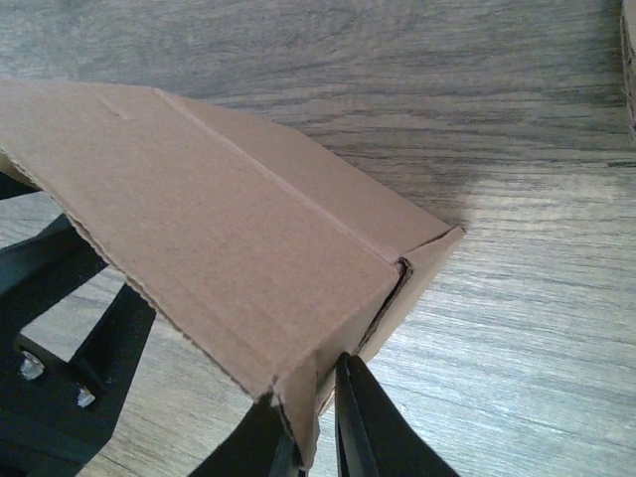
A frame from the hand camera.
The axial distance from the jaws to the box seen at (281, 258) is 6 mm.
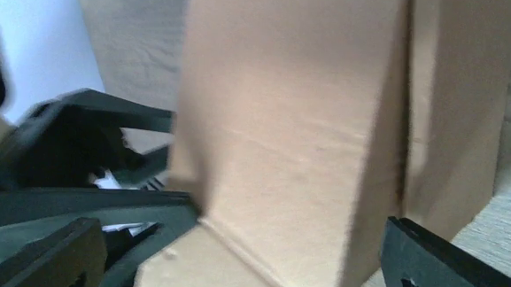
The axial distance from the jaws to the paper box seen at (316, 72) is 22 mm.
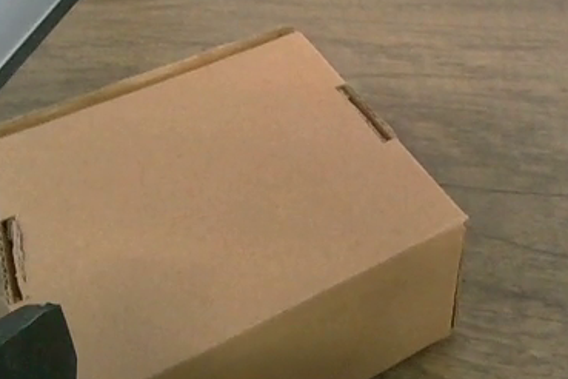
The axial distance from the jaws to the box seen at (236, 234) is 60 mm.
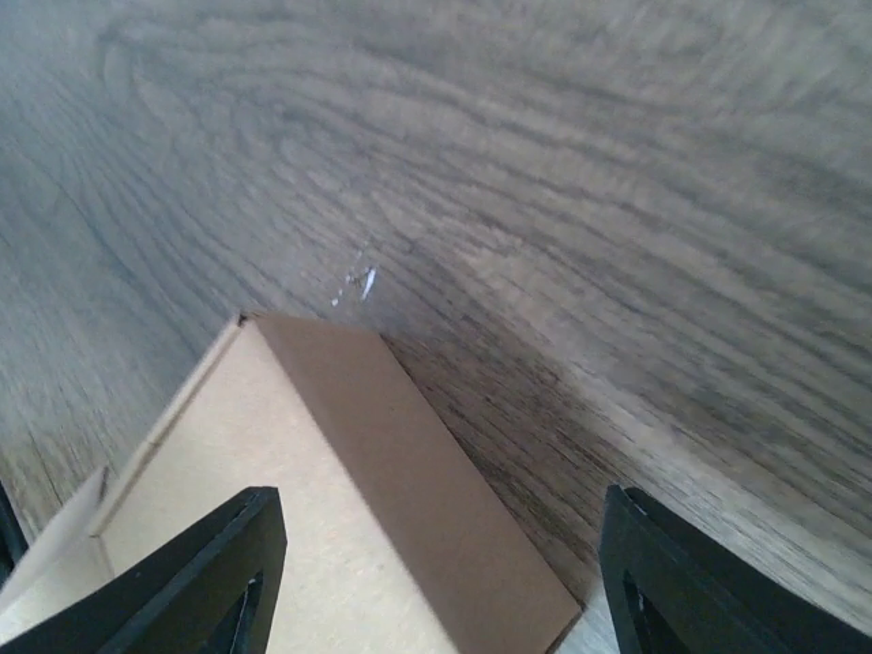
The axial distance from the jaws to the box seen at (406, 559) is 7 mm.
